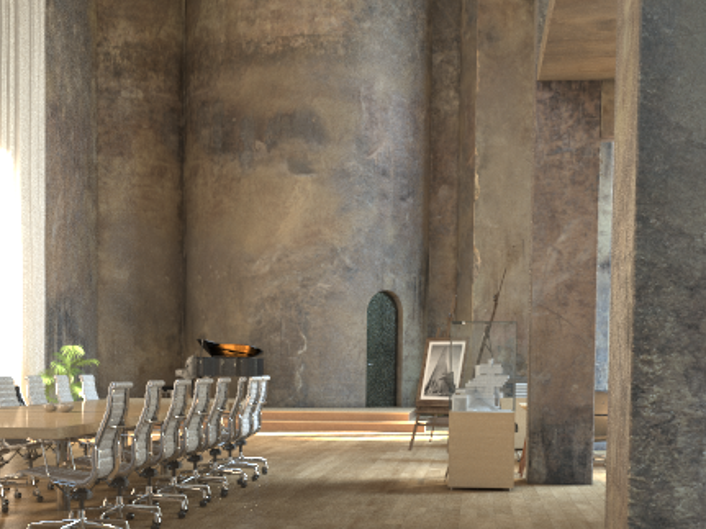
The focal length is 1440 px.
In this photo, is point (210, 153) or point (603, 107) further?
point (210, 153)

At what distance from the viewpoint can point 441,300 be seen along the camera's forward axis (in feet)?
96.9

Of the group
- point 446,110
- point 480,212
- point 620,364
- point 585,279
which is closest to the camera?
point 620,364

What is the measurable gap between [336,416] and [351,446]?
16.7ft

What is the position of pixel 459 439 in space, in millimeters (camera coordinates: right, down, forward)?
(972, 1599, 13148)

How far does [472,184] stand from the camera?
2896 centimetres

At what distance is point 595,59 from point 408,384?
16.0 meters

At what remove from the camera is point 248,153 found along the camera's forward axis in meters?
28.3

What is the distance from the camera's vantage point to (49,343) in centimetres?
2515

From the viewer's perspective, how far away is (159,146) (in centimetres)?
2941

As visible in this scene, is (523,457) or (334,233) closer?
(523,457)

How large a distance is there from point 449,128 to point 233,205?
4745 millimetres

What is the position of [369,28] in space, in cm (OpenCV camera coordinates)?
(28, -444, 2847)

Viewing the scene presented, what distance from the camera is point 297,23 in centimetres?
2820

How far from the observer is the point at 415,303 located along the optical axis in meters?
29.0

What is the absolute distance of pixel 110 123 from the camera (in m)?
28.8

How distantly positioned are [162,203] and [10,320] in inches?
291

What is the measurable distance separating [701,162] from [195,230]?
23.2 meters

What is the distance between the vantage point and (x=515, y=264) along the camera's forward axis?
21.1 metres

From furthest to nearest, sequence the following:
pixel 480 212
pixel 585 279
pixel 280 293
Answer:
pixel 280 293
pixel 480 212
pixel 585 279

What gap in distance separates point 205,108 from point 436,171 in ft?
15.8

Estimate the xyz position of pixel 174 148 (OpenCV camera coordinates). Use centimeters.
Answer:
(-365, -234, 2978)

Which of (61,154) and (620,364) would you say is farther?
(61,154)
